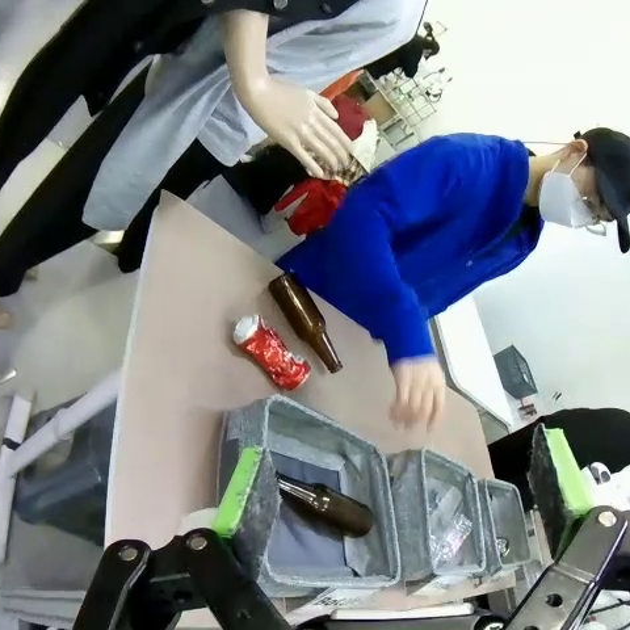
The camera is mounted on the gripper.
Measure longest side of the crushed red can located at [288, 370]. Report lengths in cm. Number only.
12.7
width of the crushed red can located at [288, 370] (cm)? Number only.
4.8
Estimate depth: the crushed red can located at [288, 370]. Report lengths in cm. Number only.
68.3
